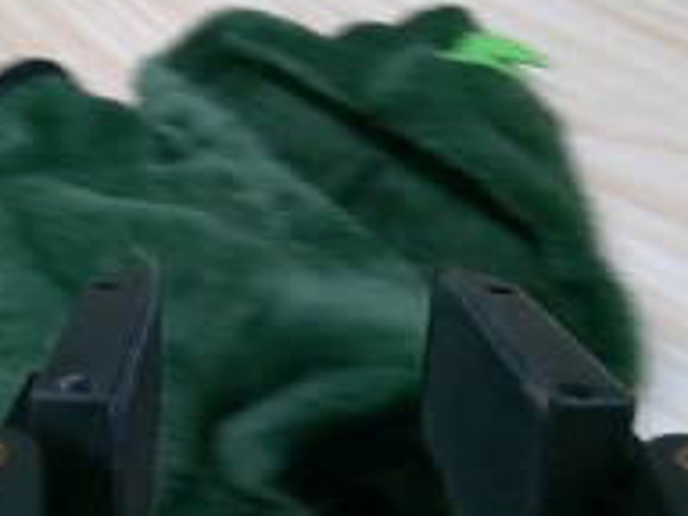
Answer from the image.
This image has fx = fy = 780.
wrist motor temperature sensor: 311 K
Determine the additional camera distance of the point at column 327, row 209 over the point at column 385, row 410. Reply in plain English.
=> Looks like 5.7 centimeters.
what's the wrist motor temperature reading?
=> the wrist motor temperature reads 311 K.
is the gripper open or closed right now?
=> open
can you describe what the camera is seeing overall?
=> a dark green, fuzzy piece of fabric, maybe a garment, is bunched up on a pale wood-grain surface. it has a small bright green bit near the top right. two dark gripper fingers reach in from the bottom of the view.
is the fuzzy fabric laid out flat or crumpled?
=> crumpled
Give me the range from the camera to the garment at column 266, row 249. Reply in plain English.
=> I'd say 15.5 centimeters.
